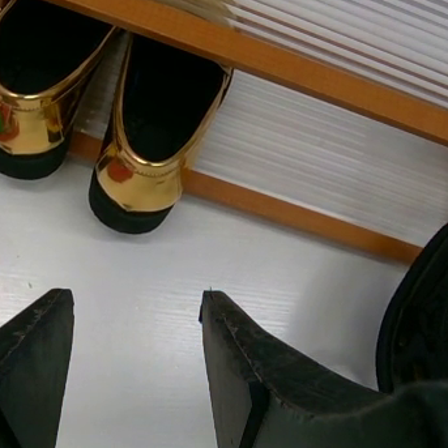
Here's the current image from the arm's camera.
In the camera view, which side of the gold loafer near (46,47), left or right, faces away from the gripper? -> left
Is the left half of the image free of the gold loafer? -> no
